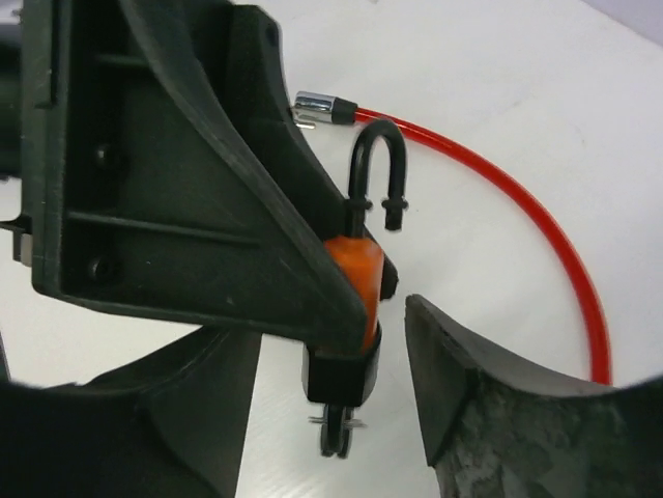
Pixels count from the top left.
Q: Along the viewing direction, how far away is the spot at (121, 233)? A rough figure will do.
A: Roughly 10cm.
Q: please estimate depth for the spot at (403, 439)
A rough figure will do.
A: Roughly 27cm.
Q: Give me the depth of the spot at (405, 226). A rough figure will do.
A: Roughly 35cm.
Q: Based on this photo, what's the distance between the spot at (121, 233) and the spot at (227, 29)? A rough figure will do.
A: Roughly 9cm.
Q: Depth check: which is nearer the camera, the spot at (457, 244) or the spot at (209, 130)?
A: The spot at (209, 130).
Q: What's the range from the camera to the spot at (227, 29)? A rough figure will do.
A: Roughly 15cm.
